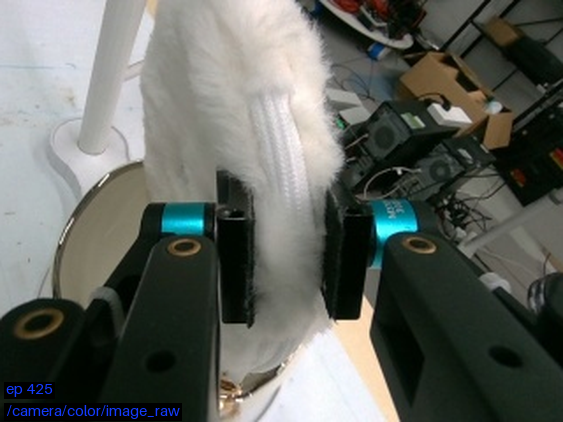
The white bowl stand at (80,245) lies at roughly 7.2 in from the camera.
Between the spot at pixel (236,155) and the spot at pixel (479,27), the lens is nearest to the spot at pixel (236,155).
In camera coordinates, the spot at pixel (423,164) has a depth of 60.2 in.
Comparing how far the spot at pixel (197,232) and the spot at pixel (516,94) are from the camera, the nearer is the spot at pixel (197,232).
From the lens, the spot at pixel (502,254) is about 75.3 in away.
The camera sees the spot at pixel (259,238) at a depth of 4.0 in.
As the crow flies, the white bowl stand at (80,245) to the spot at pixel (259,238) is 4.9 in.
